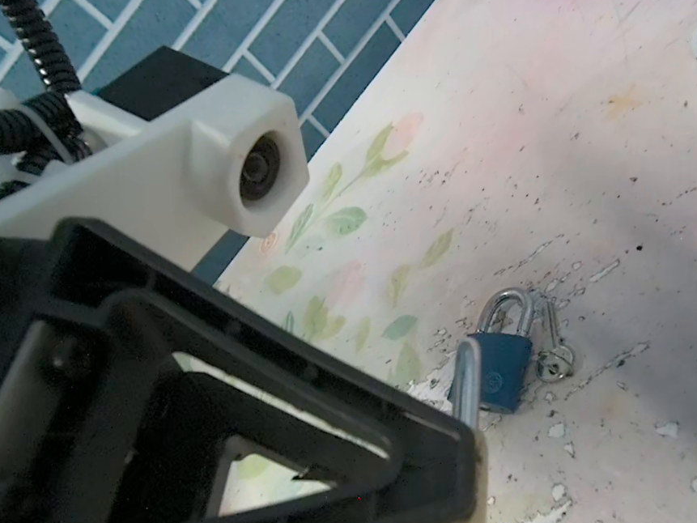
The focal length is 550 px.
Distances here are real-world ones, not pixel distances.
The vector from pixel (612,421) to pixel (623,483) has a length of 2.5 centimeters.
From the camera's viewpoint, the farther of pixel (622,240) and pixel (623,483) is pixel (622,240).
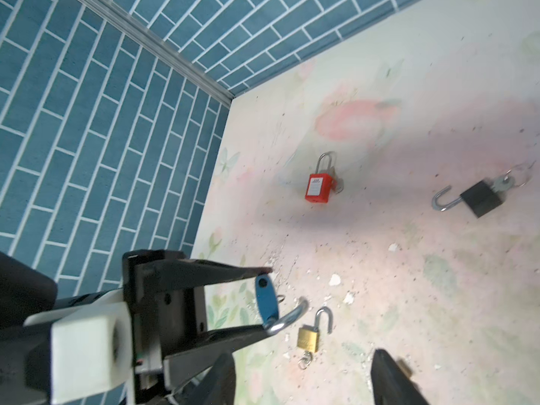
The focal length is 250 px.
The vector from pixel (358,147) to pixel (412,272) has a length of 21.3 centimeters.
From the camera's viewpoint, the farther of pixel (20,307) and pixel (412,272) is pixel (412,272).
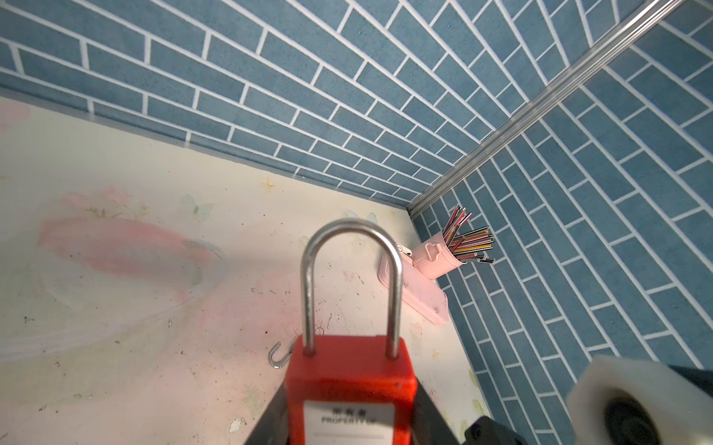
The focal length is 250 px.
The vector from pixel (357,282) to pixel (603,218) has a length of 50.1 centimeters.
From the camera's viewpoint, the farther of pixel (235,371) and pixel (592,331) is pixel (592,331).
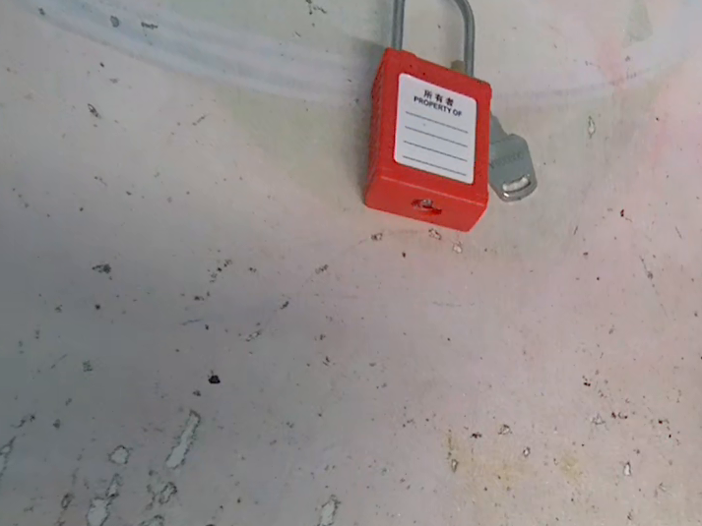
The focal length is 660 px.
The vector from pixel (561,366) to pixel (586,394) has a length of 1.4 centimeters.
